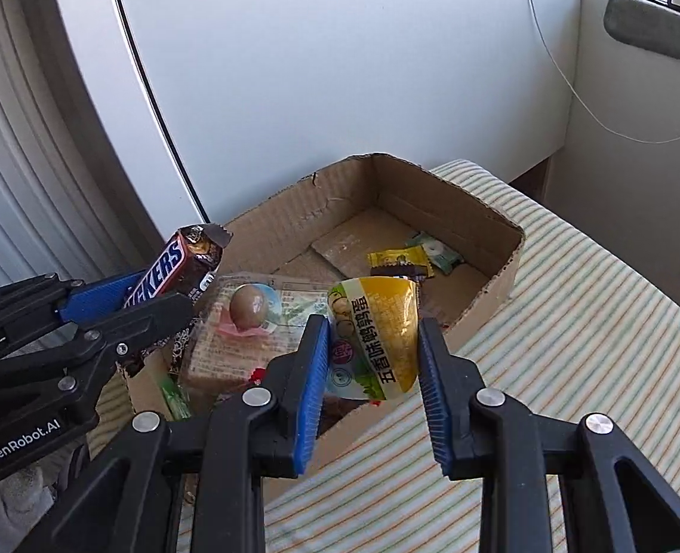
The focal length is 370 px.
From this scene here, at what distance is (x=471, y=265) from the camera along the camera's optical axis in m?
0.278

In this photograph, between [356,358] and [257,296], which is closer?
[356,358]

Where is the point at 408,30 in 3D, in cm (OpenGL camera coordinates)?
(6.1, 22.9, -28.5)

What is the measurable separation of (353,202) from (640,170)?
1.647ft

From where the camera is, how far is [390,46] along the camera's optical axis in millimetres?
288

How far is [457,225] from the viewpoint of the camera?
0.273 meters

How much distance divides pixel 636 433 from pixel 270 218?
314 millimetres

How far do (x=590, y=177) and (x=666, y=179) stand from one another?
0.164 m

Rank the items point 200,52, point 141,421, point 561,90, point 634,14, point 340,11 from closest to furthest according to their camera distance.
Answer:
point 141,421
point 200,52
point 340,11
point 634,14
point 561,90

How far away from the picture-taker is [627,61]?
35.7 centimetres

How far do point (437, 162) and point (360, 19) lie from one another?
0.208m

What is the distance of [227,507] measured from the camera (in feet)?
0.170

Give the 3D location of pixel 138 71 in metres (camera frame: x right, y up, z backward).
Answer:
(-0.142, 0.134, -0.196)

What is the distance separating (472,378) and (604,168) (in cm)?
63.8

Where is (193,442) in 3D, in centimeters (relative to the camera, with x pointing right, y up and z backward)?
(-3.3, -3.7, -7.1)

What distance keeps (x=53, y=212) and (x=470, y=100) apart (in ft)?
1.691

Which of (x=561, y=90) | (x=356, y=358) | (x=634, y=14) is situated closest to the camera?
(x=356, y=358)

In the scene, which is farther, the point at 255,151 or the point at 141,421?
the point at 255,151

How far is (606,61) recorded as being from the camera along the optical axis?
0.392 metres

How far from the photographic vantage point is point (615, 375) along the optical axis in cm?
19.4

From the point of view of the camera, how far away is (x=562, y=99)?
484mm

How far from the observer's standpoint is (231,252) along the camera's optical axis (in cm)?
28.1

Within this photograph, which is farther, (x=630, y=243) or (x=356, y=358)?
(x=630, y=243)
